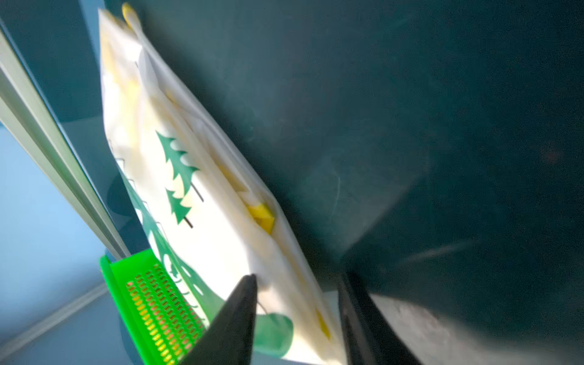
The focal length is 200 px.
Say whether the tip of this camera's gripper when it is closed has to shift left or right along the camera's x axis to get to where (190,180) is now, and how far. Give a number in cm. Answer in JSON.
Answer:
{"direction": "left", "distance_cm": 4.5}

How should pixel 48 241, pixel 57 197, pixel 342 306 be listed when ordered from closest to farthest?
pixel 342 306 < pixel 57 197 < pixel 48 241

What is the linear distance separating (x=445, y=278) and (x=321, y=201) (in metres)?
0.047

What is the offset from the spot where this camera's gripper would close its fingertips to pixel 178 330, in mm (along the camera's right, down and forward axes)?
(-158, 151, 193)

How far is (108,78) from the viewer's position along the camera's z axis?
126 millimetres

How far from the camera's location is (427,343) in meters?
0.078

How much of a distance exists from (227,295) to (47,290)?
0.832 meters

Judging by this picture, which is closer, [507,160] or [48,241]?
[507,160]

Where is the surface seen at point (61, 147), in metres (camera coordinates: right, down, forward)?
(-0.250, -0.030, 0.223)

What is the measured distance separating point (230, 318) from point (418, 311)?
0.222ft

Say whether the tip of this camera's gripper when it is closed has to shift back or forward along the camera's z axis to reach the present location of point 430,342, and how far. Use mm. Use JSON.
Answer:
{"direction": "back", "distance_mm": 18}

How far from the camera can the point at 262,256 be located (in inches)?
3.23

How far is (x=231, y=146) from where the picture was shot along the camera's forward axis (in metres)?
0.096

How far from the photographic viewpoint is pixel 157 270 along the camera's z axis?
32.7 centimetres

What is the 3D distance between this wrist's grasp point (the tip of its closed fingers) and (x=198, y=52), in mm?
117

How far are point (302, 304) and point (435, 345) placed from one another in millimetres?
51

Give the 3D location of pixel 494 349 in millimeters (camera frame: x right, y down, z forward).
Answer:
(63, 49, 63)

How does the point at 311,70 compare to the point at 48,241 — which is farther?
the point at 48,241

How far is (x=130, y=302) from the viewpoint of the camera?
282mm

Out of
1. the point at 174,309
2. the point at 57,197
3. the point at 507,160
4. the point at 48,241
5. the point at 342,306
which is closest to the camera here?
the point at 507,160

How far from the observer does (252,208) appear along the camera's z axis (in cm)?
8.8

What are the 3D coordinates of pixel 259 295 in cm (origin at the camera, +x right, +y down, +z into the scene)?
(-1.3, 4.7, 8.7)

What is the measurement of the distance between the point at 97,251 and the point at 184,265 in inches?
27.23

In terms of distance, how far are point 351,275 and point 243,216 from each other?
54mm

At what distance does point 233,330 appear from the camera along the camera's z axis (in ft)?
0.208

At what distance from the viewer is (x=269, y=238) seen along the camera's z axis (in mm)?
85

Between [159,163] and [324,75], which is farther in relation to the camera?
[159,163]
